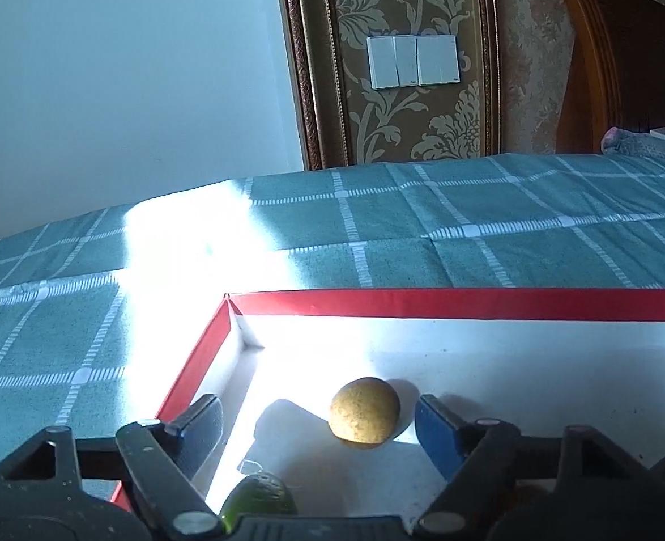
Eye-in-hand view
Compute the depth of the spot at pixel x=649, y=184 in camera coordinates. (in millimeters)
That's 389 mm.
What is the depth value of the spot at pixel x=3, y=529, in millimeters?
Looks like 42 mm.
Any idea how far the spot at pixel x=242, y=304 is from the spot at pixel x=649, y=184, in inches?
Around 18.7 in.
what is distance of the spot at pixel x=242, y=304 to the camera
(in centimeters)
It's roughly 21.2 cm from the lens.
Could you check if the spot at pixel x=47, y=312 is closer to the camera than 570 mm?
Yes
